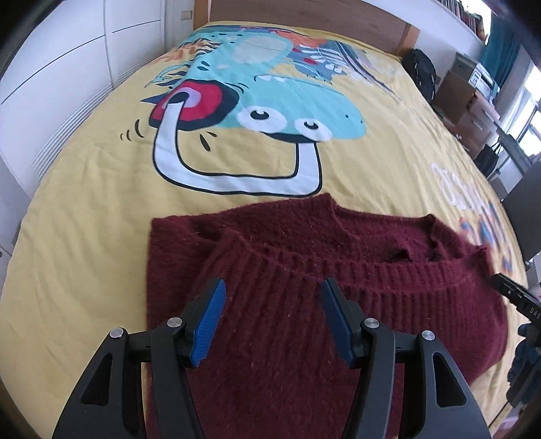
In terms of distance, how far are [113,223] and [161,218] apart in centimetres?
8.7

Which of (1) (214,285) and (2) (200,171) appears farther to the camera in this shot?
(2) (200,171)

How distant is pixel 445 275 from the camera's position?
0.173 metres

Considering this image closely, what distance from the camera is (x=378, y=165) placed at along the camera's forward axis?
29.5cm

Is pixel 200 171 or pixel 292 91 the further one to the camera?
pixel 292 91

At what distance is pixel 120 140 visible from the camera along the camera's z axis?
261 mm

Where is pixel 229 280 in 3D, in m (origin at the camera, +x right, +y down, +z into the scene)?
(-0.033, 0.040, 0.156)

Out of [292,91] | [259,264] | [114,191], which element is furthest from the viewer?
[292,91]

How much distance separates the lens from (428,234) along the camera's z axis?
0.224 meters

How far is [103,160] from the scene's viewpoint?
23.5 centimetres

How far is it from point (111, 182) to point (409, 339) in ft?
1.091

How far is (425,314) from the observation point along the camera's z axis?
5.88 inches

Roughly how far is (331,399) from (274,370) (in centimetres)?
5.4

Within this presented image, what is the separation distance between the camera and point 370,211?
0.240m

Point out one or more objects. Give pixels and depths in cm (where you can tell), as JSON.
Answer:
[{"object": "dark red knitted sweater", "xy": [304, 290], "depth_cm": 16.1}, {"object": "yellow bedspread", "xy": [84, 220]}]

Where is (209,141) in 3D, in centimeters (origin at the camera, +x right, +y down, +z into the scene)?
(-8.8, -12.2, 26.6)

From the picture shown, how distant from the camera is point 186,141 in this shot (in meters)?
0.261

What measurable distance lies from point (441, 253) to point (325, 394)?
0.225m
